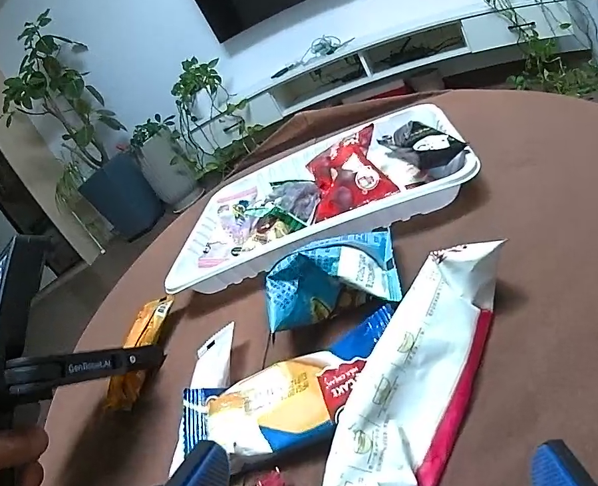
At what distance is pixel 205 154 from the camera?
98.94 inches

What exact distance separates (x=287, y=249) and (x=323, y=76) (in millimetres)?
2152

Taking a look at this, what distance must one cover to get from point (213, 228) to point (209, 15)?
2296 mm

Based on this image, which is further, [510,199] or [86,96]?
[86,96]

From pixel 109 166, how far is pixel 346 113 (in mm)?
2458

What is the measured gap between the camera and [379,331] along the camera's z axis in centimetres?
20.0

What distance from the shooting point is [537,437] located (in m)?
0.13

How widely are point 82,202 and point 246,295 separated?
3.17m

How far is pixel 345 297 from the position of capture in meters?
0.25

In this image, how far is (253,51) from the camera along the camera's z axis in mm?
2304

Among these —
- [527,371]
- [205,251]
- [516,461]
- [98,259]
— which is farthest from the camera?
[98,259]

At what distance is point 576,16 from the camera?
1.48 m

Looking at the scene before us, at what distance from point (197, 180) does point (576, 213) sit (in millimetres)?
2620

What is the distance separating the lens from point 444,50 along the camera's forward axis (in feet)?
6.30

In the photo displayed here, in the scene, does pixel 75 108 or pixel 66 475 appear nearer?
pixel 66 475

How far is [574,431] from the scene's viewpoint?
0.12m

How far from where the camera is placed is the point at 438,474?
0.454 feet

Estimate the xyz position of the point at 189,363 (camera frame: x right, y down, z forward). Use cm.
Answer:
(-8.7, 8.9, 30.0)

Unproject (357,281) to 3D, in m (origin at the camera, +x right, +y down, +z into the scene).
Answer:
(0.032, 0.021, 0.222)

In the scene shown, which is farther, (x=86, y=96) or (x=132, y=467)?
(x=86, y=96)

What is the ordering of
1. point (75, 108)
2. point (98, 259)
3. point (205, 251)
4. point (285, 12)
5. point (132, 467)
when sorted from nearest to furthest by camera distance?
point (132, 467) → point (205, 251) → point (285, 12) → point (75, 108) → point (98, 259)

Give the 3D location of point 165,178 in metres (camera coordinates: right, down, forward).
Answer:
(-0.900, -0.455, 2.632)

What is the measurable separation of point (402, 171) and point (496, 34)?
1.85m
